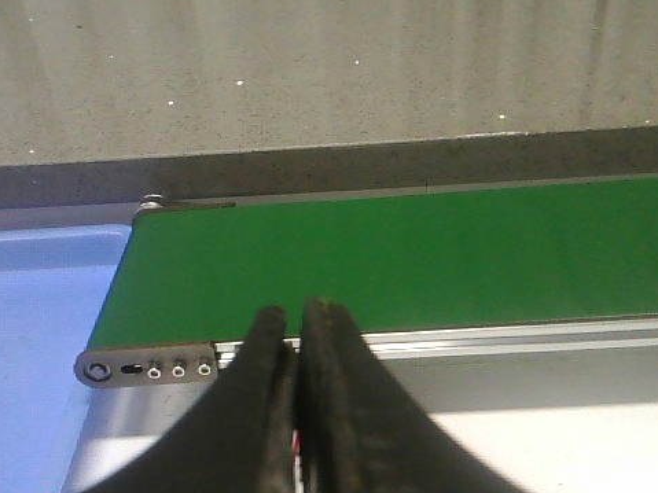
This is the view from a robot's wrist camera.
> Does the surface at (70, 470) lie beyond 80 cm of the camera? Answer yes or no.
no
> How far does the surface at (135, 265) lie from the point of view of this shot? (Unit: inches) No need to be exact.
18 in
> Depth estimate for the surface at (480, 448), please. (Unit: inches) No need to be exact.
16 in
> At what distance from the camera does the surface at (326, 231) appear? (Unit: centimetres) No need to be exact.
48 cm
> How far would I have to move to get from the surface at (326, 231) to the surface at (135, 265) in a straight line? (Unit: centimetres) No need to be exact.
13 cm
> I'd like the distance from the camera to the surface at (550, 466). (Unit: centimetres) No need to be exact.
40 cm
